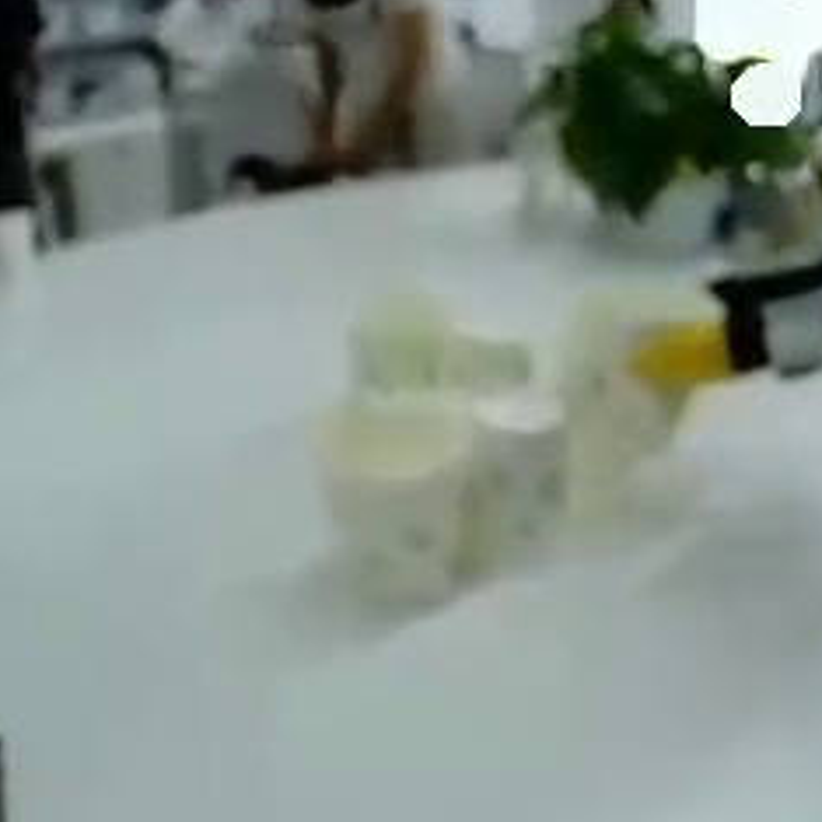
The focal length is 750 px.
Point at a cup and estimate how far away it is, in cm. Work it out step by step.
Location: (390, 456)
Opposite edges: (327, 501), (463, 501)
Size in the image = 463 − 327 = 136 px
Physical size ≈ 6.6 cm
Distance from the camera = focal length × physical size / size in the image = 750 × 6.6 / 136 = 36.4 cm
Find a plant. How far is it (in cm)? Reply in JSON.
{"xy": [638, 106], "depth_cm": 80.9}
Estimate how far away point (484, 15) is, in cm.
638.1
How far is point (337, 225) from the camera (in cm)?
107.5
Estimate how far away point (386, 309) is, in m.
0.512
